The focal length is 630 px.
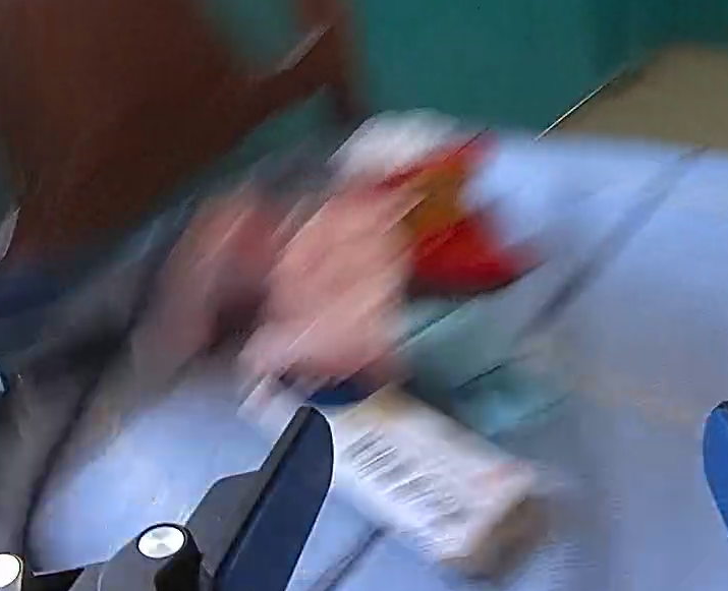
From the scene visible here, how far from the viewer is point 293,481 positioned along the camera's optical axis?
10.3cm

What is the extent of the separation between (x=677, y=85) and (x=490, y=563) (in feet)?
5.13

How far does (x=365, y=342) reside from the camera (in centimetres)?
24.3

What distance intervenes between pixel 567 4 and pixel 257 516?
133.5cm

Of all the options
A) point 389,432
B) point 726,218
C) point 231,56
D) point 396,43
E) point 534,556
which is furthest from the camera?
point 396,43

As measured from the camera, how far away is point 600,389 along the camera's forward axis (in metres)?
0.24

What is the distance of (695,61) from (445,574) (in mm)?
1736

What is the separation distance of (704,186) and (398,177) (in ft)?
0.60

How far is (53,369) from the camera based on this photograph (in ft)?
1.08

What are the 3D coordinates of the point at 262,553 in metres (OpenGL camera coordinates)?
(-0.017, -0.038, -0.088)

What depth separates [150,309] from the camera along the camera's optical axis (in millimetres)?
396

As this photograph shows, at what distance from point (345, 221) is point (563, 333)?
4.79 inches

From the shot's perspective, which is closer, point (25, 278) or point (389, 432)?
point (389, 432)

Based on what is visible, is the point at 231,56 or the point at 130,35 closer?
the point at 130,35

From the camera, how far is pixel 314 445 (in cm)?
11.2

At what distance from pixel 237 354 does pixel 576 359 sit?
180 mm

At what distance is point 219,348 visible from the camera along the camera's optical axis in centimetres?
34.7

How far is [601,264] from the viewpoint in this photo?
305 millimetres

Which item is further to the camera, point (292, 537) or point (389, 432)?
point (389, 432)

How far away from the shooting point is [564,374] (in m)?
0.25

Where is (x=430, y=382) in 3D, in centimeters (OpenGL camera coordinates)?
(2.6, -3.6, -25.2)

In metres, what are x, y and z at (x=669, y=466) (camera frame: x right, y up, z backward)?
(0.107, -0.064, -0.202)

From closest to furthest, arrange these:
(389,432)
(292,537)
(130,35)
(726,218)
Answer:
1. (292,537)
2. (389,432)
3. (726,218)
4. (130,35)
